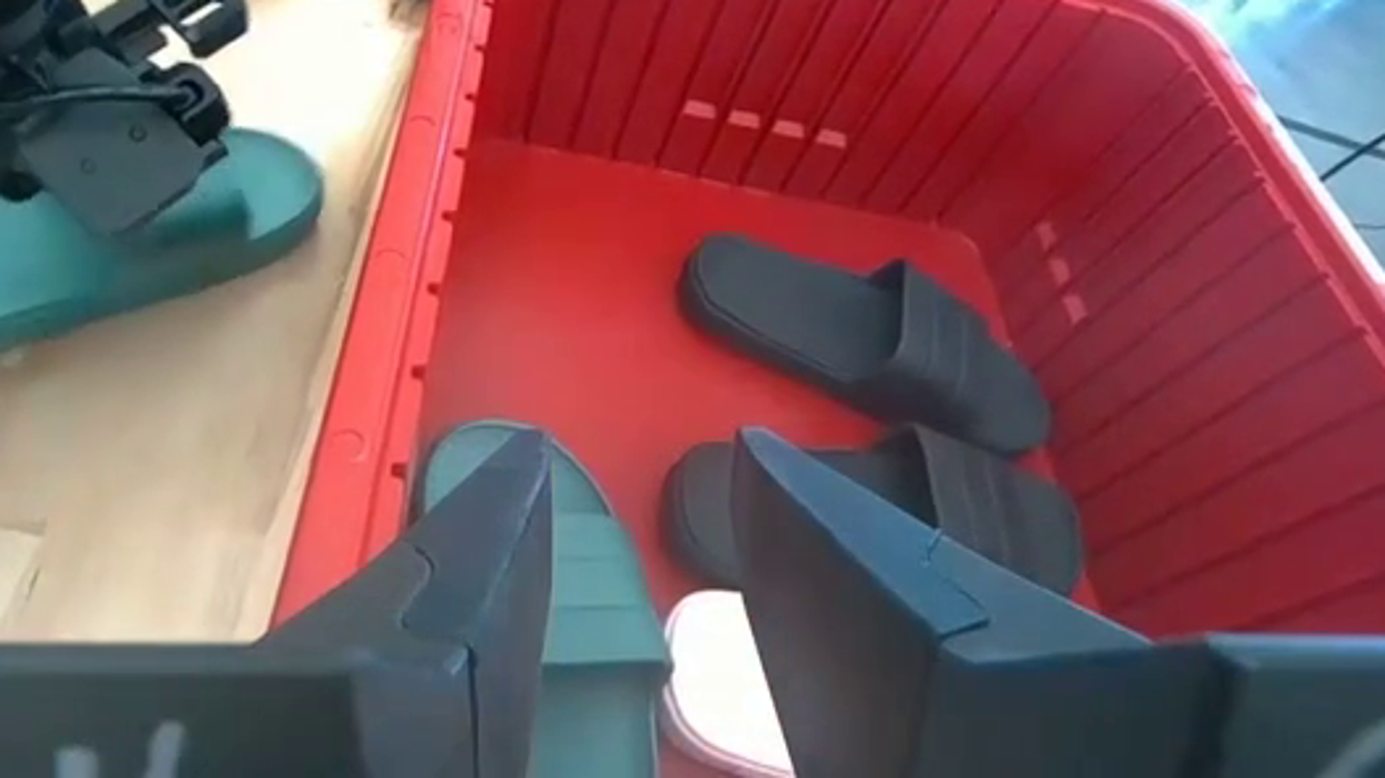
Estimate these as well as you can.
Q1. Suppose the teal slide at pixel (605, 647) gets packed so it sits right over the black slide at pixel (873, 335). In the photo, does the teal slide at pixel (605, 647) move right or left?
A1. Right.

Q2. If the black slide at pixel (873, 335) and the teal slide at pixel (605, 647) swapped places, which way would the black slide at pixel (873, 335) have to move across the image, left or right?
A2. Left.

